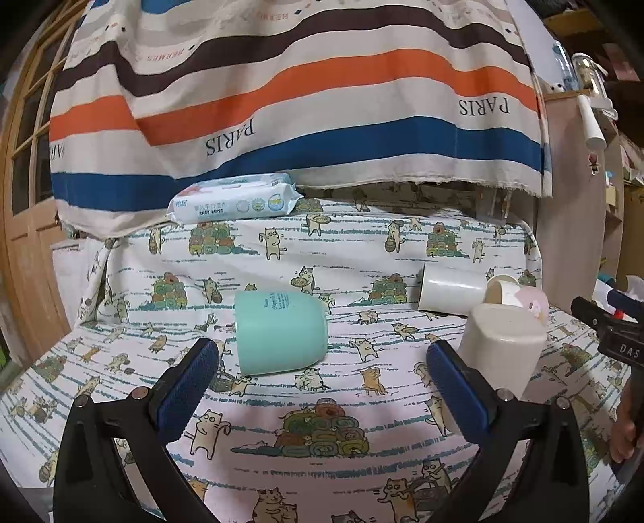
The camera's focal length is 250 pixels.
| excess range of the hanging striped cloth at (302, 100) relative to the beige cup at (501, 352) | 23 cm |
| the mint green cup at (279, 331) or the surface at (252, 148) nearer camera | the mint green cup at (279, 331) |
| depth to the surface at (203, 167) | 42 cm |
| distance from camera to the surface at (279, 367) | 23 cm |
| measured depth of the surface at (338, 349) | 30 cm |
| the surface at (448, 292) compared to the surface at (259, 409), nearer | the surface at (259, 409) |
